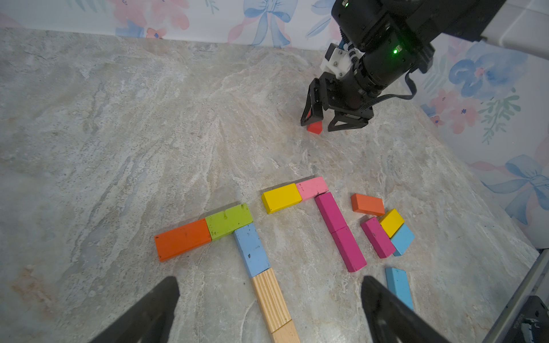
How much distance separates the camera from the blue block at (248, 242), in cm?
About 25.2 cm from the camera.

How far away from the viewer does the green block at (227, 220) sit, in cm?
25.6 cm.

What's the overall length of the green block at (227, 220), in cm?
Looks like 5.7 cm.

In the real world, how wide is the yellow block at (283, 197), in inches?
1.2 in or so.

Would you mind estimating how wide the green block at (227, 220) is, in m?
Something like 0.029 m.

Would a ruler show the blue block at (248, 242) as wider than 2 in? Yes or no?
No.

